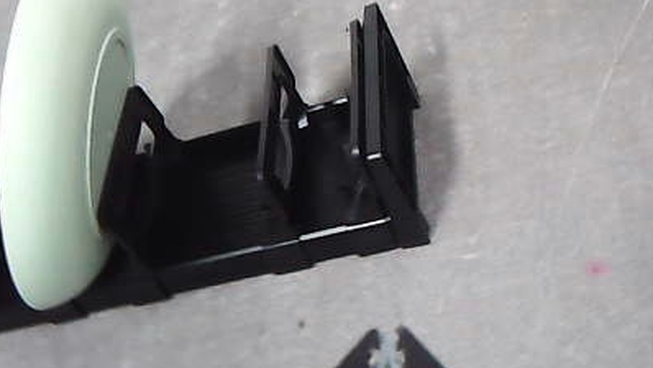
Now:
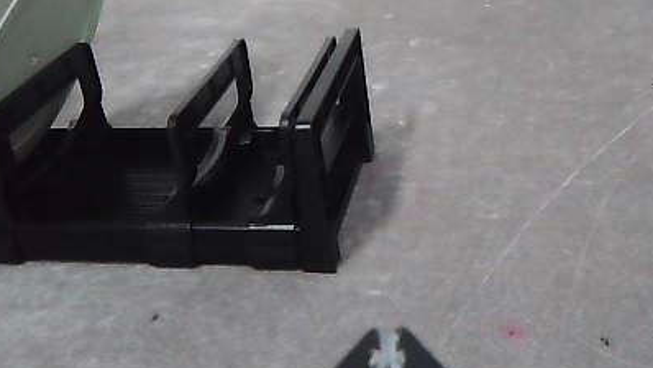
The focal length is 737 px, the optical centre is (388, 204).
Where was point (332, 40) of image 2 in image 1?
[357, 24]
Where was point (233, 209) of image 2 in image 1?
[321, 196]
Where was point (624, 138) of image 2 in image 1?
[647, 14]
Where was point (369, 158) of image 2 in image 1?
[417, 105]
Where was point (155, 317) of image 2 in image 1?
[301, 325]
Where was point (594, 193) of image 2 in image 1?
[633, 92]
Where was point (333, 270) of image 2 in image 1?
[427, 240]
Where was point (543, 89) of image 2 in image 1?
out of view
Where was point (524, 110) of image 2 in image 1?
[543, 1]
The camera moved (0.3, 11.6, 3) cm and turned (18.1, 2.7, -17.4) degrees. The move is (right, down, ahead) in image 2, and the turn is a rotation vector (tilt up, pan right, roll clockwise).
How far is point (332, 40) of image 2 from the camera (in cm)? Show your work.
In image 1: (357, 24)
Lens distortion: small
Without the rotation = (357, 24) rotated by (-18.1, -2.7, 17.4) degrees = (343, 251)
Disparity in y = 251 - 40 = 211 px
Pixels from centre = 251 - 204 = 47 px
Depth = (focal length * move down - pixels from centre * move ahead) / disparity = (737 * 11.6 - 47 * 3) / 211 = (8549.2 - 141) / 211 = 8408.2 / 211 = 39.8 cm
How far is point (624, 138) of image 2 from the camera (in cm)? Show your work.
In image 1: (647, 14)
Lens distortion: small
Without the rotation = (647, 14) rotated by (-18.1, -2.7, 17.4) degrees = (614, 326)
Disparity in y = 326 - 138 = 188 px
Pixels from centre = 326 - 204 = 122 px
Depth = (focal length * move down - pixels from centre * move ahead) / disparity = (737 * 11.6 - 122 * 3) / 188 = (8549.2 - 366) / 188 = 8183.2 / 188 = 43.5 cm
